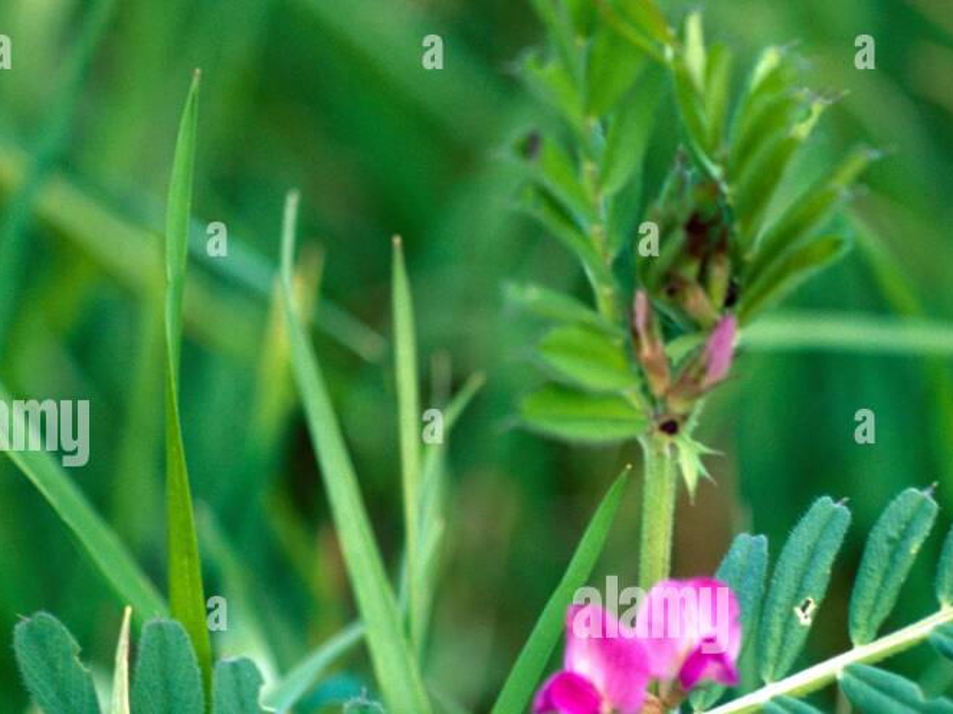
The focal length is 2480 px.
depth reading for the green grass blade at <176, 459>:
24.7cm
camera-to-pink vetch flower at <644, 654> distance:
21.7cm
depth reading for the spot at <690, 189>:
21.9cm
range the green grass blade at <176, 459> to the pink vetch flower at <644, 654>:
5.9cm
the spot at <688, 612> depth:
21.7cm
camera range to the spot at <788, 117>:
21.9cm
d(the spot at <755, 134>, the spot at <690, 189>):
0.8cm
